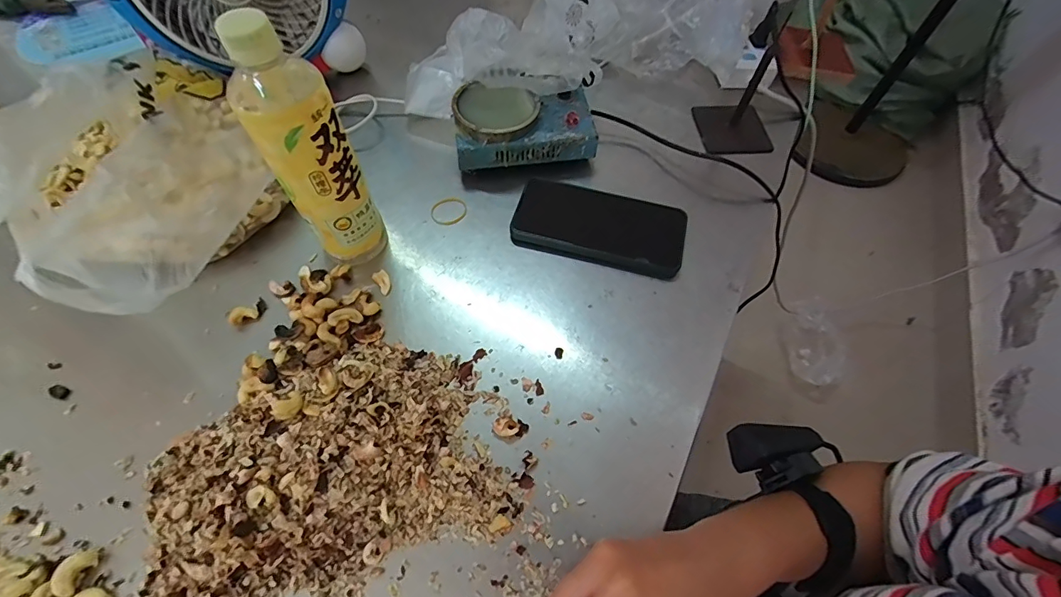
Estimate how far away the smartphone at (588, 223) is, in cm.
44.8
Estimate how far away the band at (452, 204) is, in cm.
46.5
